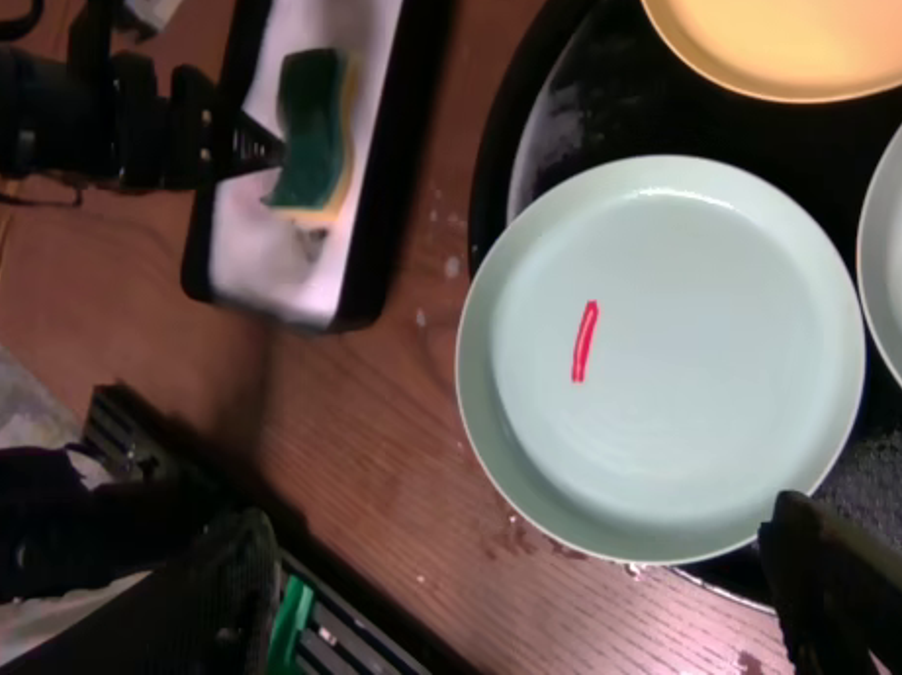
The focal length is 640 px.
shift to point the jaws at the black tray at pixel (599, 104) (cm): right 5 / up 4
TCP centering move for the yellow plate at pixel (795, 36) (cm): right 13 / up 7
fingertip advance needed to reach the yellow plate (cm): 23
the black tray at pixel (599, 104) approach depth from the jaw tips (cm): 29
